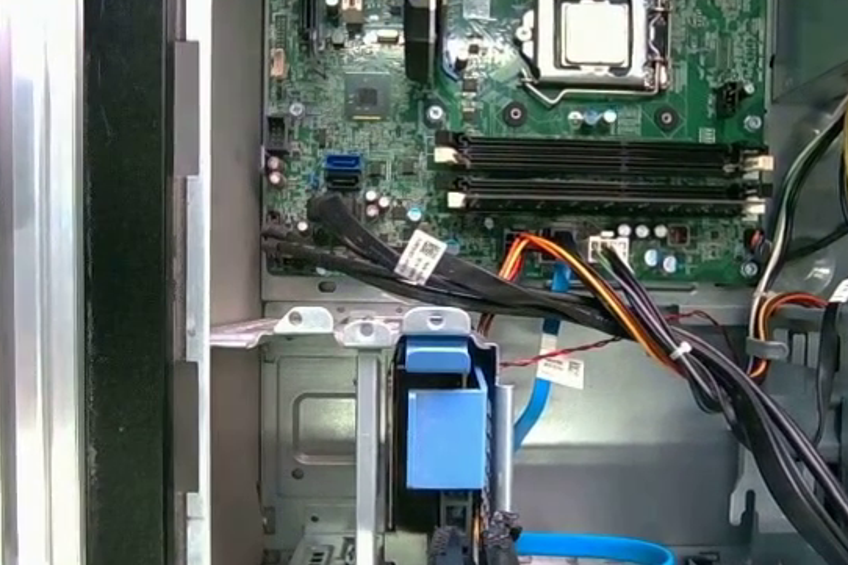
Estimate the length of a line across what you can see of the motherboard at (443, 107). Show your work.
Actual span ≈ 24.4 cm
Edge pixels: (266, 107), (764, 107)
Span in the image = 764 - 266 = 498 px
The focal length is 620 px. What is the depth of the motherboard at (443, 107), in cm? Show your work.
Distance from the camera = focal length * actual span / span in the image = 620 * 24.4 / 498 = 30.4 cm
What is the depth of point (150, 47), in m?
0.140
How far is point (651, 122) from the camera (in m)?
0.302
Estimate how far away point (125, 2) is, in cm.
13.9
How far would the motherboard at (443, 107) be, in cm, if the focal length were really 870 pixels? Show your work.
Distance from the camera = focal length * actual span / span in the image = 870 * 24.4 / 498 = 42.6 cm
